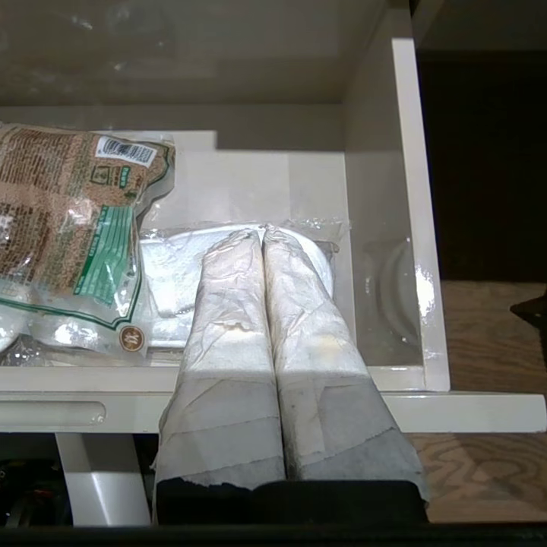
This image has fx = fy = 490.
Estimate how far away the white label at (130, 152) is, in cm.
44.8
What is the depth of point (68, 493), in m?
0.559
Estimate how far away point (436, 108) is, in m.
0.943
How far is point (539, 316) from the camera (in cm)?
85.1
